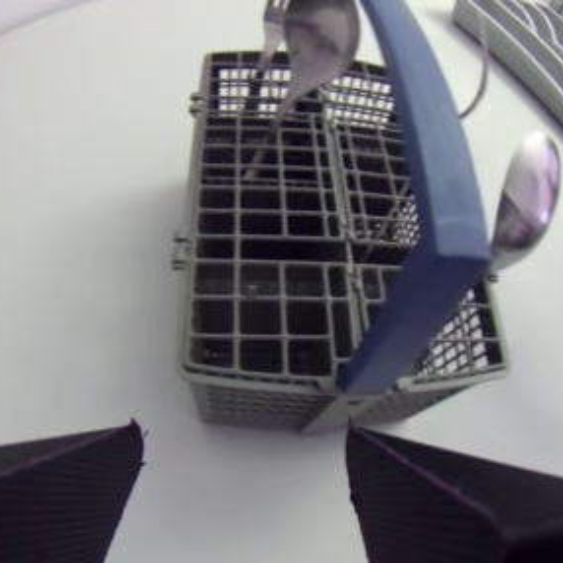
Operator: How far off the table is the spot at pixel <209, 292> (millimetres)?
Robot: It's 112 millimeters up.
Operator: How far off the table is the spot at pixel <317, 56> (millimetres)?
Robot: It's 171 millimeters up.
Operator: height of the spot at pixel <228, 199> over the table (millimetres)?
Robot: Its height is 112 millimeters.
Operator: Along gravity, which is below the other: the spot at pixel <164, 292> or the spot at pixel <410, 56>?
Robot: The spot at pixel <164, 292> is lower.
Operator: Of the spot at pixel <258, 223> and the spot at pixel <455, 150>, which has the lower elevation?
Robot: The spot at pixel <258, 223> is lower.
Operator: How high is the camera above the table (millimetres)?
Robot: It's 287 millimeters up.
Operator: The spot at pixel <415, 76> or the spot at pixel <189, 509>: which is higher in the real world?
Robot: It's the spot at pixel <415, 76>.
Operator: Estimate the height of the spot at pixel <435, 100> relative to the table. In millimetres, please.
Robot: Its height is 216 millimeters.
